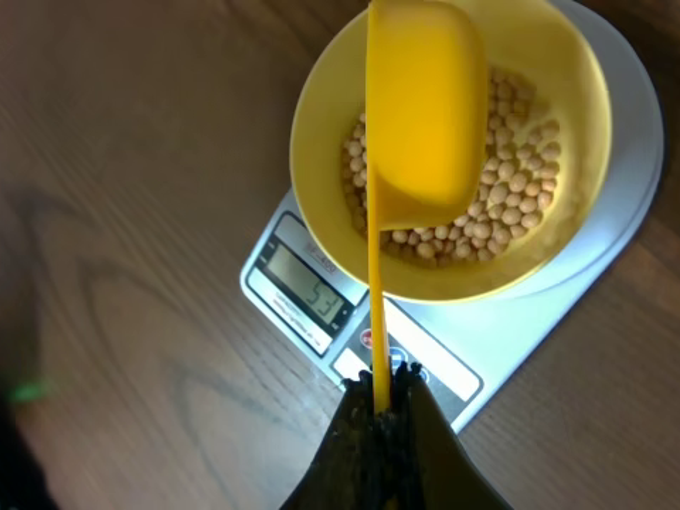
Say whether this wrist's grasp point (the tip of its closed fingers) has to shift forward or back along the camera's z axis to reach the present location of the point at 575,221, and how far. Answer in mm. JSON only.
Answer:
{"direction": "forward", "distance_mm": 56}

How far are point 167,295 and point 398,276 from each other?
20.3cm

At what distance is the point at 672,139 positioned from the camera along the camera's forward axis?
201 millimetres

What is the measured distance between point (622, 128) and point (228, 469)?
29.6 centimetres

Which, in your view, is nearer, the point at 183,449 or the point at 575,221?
the point at 575,221

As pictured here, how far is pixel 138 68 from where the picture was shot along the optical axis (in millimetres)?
340

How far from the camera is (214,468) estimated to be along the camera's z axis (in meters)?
0.310

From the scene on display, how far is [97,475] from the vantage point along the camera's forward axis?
13.92 inches

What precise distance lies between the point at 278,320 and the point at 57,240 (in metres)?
0.217

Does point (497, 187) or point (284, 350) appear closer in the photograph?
point (497, 187)

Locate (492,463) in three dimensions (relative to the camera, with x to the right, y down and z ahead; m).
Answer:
(0.080, 0.110, 0.235)

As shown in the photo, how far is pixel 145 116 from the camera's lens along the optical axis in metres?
0.337

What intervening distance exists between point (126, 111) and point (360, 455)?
1.132ft

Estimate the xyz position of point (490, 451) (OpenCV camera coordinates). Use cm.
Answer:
(7.9, 10.3, 23.6)

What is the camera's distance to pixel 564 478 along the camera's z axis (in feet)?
0.723

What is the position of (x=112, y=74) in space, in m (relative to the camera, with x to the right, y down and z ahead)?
(-0.167, -0.134, 0.351)

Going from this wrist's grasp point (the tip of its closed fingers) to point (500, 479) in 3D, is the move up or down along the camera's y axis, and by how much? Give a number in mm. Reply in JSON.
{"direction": "down", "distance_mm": 83}

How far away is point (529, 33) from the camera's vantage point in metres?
0.163

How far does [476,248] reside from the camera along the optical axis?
195 mm

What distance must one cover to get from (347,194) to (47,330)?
301mm

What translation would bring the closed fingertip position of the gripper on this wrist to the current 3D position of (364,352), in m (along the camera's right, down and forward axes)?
(0.007, 0.018, 0.152)

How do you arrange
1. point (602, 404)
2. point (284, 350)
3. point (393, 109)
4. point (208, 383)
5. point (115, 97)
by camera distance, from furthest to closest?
point (115, 97), point (208, 383), point (284, 350), point (602, 404), point (393, 109)

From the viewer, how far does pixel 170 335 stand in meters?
0.326

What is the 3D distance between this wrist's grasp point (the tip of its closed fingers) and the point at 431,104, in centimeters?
7.3

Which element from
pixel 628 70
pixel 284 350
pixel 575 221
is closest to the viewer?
pixel 575 221

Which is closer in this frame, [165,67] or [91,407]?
[165,67]

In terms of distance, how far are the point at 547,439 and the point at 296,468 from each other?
14.9 cm
